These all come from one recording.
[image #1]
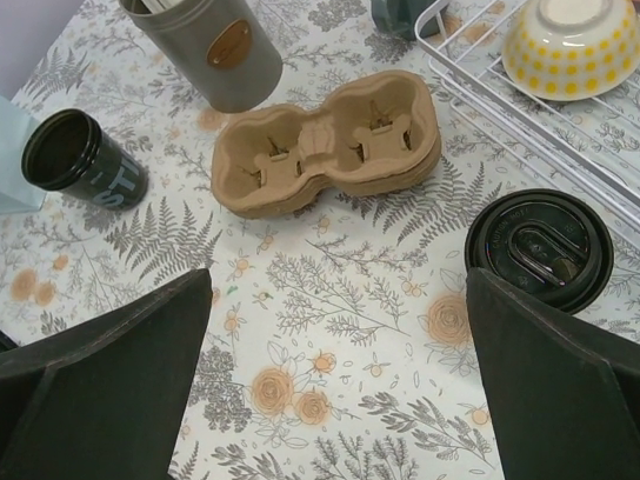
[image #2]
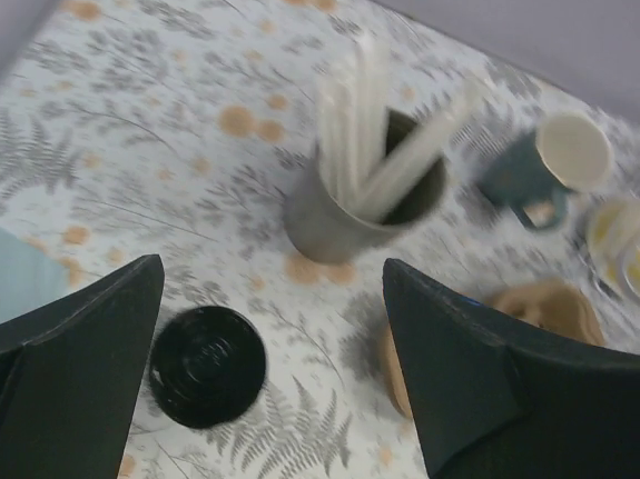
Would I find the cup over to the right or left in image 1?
Left
